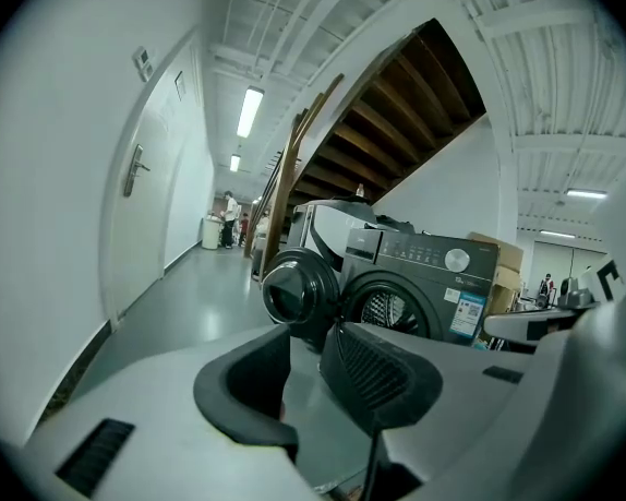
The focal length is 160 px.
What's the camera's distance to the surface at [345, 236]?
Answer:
around 43.0 in
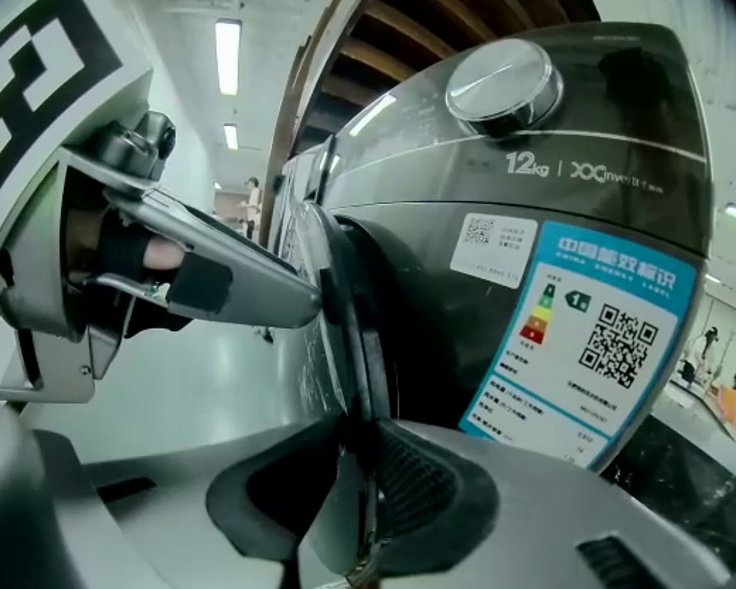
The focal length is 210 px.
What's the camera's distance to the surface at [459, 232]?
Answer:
around 4.7 in
